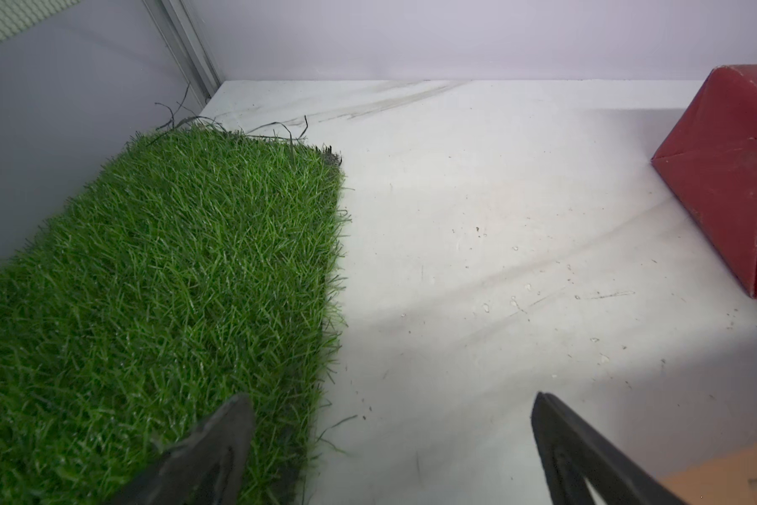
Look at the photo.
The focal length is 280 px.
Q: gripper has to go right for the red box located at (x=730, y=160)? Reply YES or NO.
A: YES.
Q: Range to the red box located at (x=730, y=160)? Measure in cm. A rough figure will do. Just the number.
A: 19
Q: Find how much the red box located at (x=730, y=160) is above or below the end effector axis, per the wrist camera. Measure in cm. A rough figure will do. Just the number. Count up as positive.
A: +5
